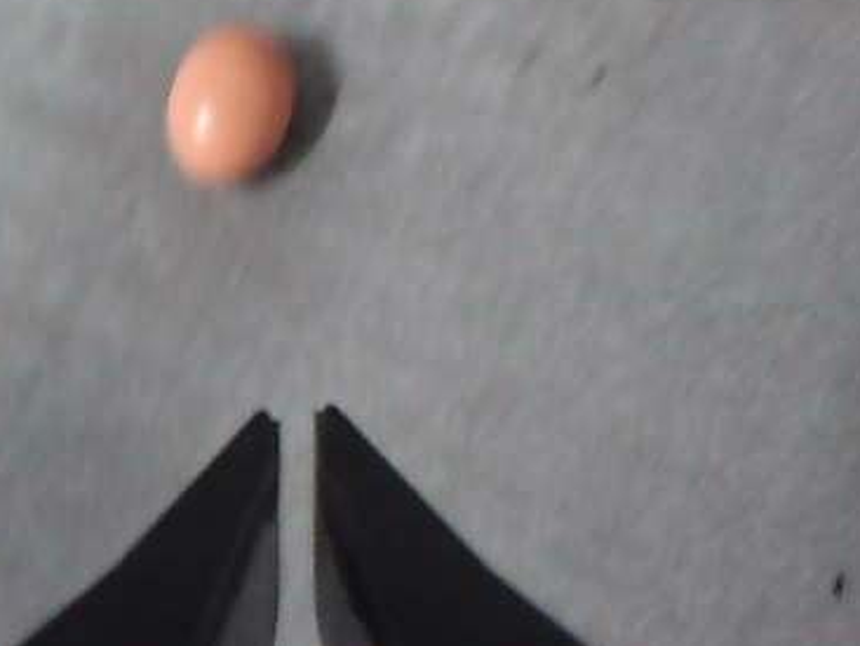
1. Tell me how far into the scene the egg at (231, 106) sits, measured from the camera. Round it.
36 cm
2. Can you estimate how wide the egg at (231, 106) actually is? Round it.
4 cm
